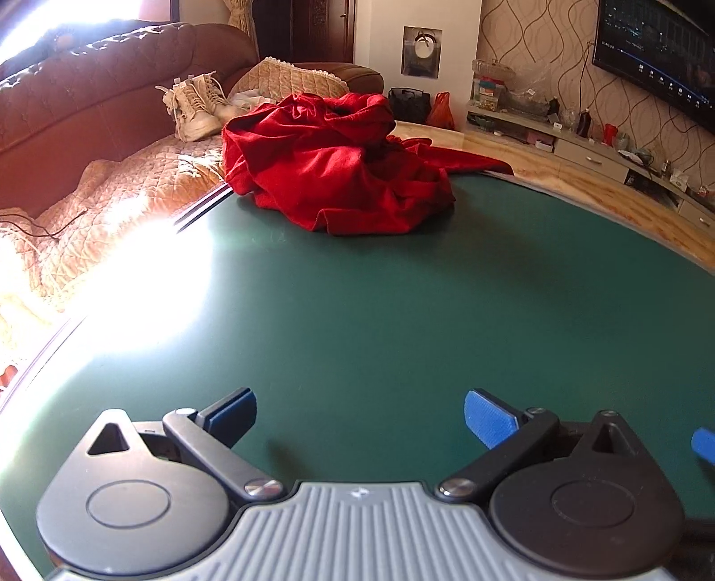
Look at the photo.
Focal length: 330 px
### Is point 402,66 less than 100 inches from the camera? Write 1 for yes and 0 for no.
1

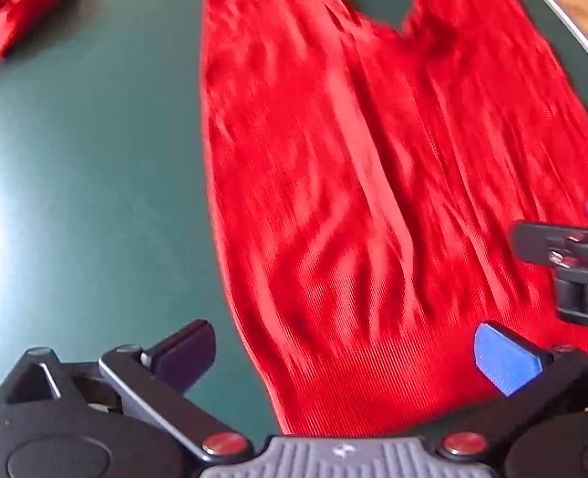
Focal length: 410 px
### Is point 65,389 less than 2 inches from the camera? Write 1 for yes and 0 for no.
0

